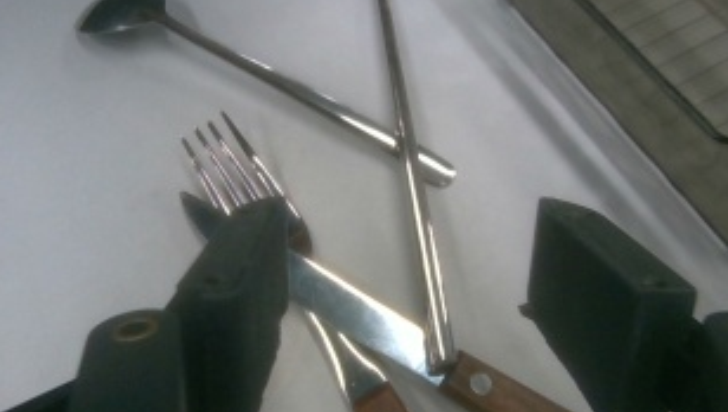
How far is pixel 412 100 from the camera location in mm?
198

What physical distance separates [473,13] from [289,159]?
100 millimetres

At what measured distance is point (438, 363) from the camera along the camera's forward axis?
14.9cm

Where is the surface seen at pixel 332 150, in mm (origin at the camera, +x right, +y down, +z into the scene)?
(-12, -21, 191)

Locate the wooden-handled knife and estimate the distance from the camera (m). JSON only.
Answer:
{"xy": [419, 346], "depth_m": 0.155}

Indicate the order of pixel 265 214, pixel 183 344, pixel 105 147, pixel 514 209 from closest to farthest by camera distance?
pixel 183 344 → pixel 265 214 → pixel 514 209 → pixel 105 147

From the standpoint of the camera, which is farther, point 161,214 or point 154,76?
point 154,76

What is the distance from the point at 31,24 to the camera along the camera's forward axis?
22.9 cm

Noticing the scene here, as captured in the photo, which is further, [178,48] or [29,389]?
[178,48]

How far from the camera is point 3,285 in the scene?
17.8cm

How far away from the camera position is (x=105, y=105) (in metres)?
0.208

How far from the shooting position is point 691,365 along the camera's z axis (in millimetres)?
66

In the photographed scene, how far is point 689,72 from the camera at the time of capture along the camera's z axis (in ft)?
0.627

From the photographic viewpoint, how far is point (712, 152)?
15.1cm

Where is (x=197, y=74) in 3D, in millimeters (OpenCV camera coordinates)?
(-69, -54, 211)

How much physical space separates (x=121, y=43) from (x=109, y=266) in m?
0.102

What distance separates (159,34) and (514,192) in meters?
0.163

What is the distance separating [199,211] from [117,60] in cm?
8.9
